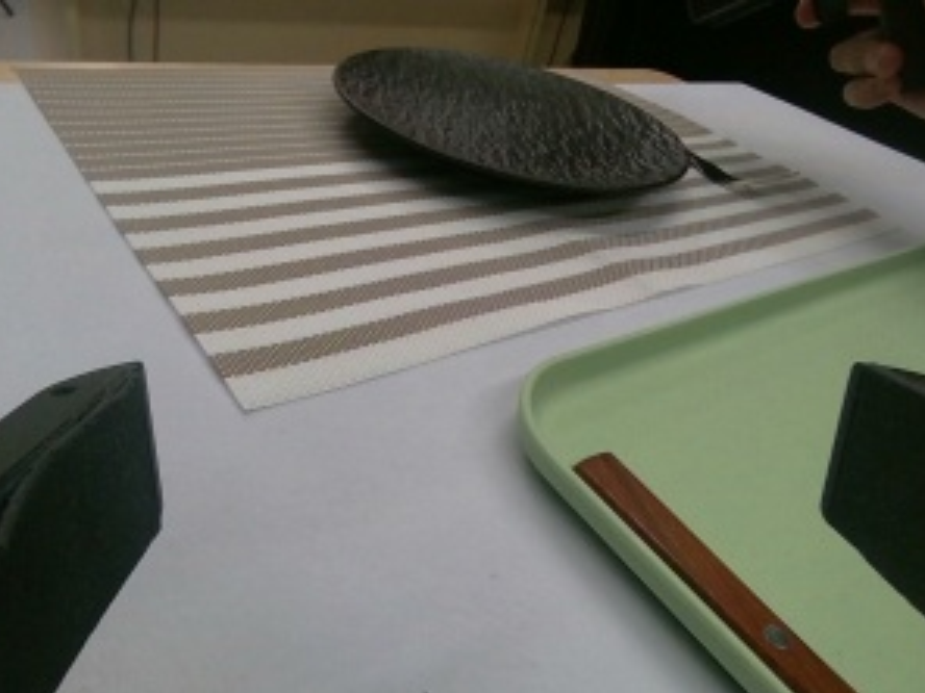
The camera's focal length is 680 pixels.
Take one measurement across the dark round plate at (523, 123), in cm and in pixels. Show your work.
Physical size ≈ 20.5 cm
Opposite edges: (334, 76), (689, 165)
Size in pixels = √((689 − 334)² + (165 − 76)²) = 366 px
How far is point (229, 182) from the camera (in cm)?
30.2
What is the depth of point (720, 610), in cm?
15.6
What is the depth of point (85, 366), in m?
0.196
